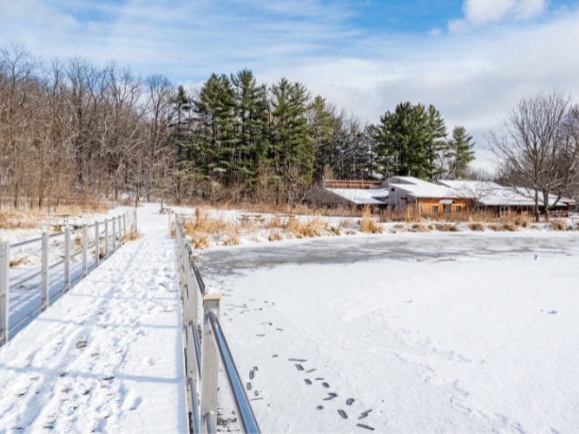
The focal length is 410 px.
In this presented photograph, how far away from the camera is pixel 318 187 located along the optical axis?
1550 inches

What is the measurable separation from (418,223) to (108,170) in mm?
32492

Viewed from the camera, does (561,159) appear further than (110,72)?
No

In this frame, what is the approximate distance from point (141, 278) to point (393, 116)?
154 ft

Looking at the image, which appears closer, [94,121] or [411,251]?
[411,251]

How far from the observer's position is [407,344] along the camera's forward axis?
493 cm

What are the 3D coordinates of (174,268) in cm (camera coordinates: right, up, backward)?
(-242, -108, -856)

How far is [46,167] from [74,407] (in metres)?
26.1

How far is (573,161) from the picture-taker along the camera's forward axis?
35476 mm

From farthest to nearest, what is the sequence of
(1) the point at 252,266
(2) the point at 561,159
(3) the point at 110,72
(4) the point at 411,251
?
(3) the point at 110,72 > (2) the point at 561,159 > (4) the point at 411,251 > (1) the point at 252,266

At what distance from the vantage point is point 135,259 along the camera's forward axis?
9.77 meters

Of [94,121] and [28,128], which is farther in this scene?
[94,121]

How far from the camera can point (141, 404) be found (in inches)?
110

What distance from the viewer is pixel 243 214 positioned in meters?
23.1

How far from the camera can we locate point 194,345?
2.61 m

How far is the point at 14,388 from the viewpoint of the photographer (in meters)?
2.98

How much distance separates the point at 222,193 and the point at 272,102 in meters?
11.6

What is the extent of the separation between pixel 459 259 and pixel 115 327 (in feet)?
34.4

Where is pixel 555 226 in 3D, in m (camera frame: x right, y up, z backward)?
(16.38, -0.61, -25.09)

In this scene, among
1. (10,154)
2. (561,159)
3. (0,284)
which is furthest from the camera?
(561,159)

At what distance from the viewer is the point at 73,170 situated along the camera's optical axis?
106 ft

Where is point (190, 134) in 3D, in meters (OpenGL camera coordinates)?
(-10.58, 8.86, -43.67)

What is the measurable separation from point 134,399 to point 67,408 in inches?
16.3
